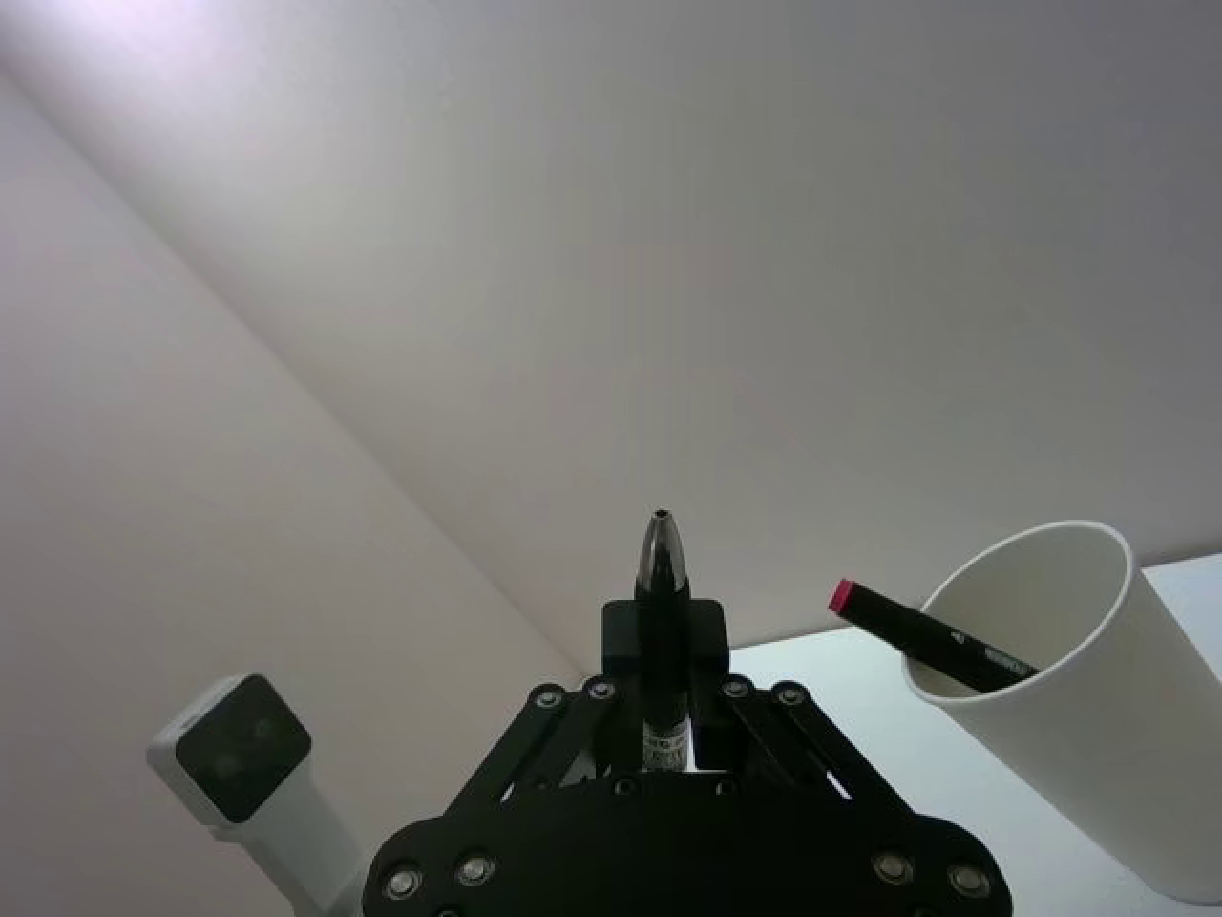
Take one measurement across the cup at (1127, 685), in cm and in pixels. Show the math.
Physical span ≈ 7.1 cm
Edge pixels: (1040, 791), (1178, 625)
Span in pixels = √((1178 − 1040)² + (791 − 625)²) = 216 px
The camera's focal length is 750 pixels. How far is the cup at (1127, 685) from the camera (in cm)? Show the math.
Distance from the camera = focal length × physical span ÷ span in pixels = 750 × 7.1 ÷ 216 = 24.7 cm
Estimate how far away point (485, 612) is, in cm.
101.2
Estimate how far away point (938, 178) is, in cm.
34.7
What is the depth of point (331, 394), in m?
0.97
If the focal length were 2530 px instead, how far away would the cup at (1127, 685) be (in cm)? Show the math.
Distance from the camera = focal length × physical span ÷ span in pixels = 2530 × 7.1 ÷ 216 = 83.2 cm
